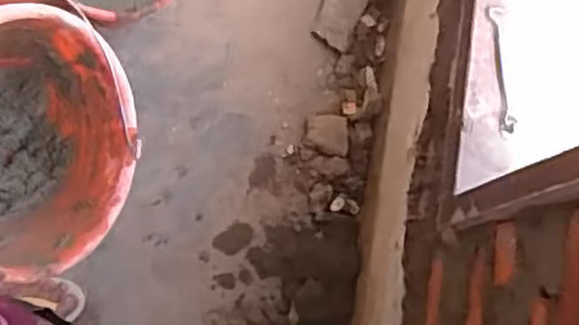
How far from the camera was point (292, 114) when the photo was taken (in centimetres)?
162.1

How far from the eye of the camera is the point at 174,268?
4.877ft

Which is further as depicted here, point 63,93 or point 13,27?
point 63,93

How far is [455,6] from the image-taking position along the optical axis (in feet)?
4.44

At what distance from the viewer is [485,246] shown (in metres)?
1.06

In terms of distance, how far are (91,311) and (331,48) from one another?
0.75 m

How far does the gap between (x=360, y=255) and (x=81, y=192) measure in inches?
34.89

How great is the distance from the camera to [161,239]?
1.48m

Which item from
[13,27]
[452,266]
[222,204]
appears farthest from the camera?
[222,204]

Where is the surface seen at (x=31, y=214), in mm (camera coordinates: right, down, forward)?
(-263, 54, 741)

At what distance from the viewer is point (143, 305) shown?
146.2 cm

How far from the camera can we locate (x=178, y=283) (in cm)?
148.7

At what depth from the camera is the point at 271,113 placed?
161.3 cm

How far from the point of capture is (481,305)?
1.04 metres

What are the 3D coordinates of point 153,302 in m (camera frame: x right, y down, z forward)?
(-0.270, 0.275, 1.470)

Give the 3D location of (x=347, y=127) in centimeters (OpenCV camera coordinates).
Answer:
(11.9, -7.4, 162.5)

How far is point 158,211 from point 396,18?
68.1 centimetres

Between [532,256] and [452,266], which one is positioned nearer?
[532,256]

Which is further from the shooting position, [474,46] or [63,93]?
[474,46]

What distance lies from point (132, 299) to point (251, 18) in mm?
661

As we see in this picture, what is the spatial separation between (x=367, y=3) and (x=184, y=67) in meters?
0.44

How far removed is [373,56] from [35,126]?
3.293 feet

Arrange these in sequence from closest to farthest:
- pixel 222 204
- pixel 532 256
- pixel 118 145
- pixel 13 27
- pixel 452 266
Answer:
1. pixel 13 27
2. pixel 118 145
3. pixel 532 256
4. pixel 452 266
5. pixel 222 204
